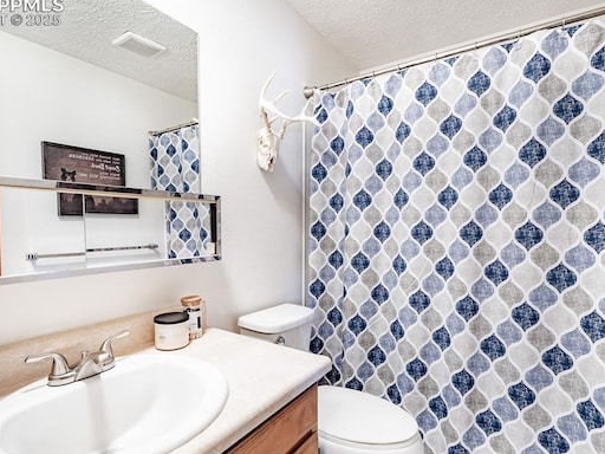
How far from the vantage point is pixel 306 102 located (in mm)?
1814

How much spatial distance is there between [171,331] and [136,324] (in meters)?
0.11

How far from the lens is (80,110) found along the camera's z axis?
0.85 m

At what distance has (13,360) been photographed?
0.72 meters

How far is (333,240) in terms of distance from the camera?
1.68m

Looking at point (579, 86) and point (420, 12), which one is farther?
point (420, 12)

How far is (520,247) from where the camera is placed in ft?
4.12

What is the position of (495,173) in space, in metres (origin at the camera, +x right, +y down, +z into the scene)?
(0.77, -0.21, 1.30)

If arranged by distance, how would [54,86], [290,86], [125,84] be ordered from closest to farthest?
[54,86]
[125,84]
[290,86]

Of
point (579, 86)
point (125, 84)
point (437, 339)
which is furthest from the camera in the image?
point (437, 339)

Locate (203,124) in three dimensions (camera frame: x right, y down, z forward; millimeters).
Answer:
(-381, -391, 1236)

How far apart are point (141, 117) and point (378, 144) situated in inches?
40.4

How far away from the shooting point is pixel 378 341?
1563 mm

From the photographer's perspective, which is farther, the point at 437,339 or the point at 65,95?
the point at 437,339

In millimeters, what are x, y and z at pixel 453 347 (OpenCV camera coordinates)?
(643, 516, 1376)

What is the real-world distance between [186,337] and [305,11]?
1.71 metres

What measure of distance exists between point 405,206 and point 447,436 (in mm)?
1033

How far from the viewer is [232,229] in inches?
53.4

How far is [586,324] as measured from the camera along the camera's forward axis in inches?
45.0

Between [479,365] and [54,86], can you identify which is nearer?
[54,86]

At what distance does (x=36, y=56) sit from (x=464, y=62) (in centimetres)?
145

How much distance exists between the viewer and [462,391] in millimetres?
1362

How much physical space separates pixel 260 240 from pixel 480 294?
3.18 feet
